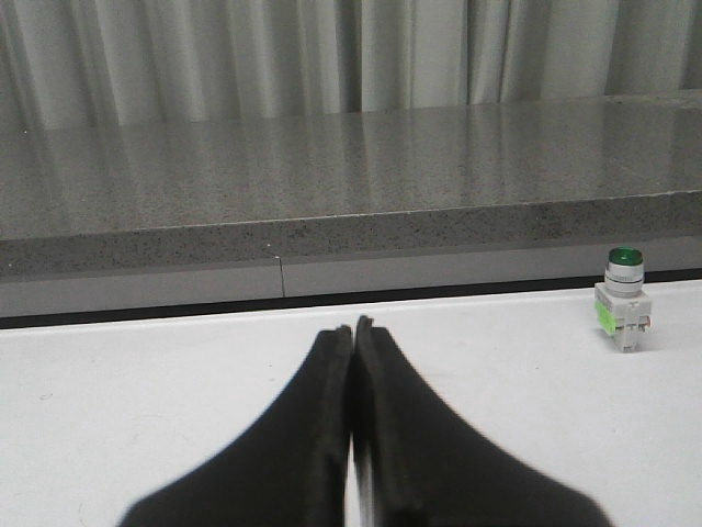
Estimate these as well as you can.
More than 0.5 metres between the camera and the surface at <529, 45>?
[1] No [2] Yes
[2] Yes
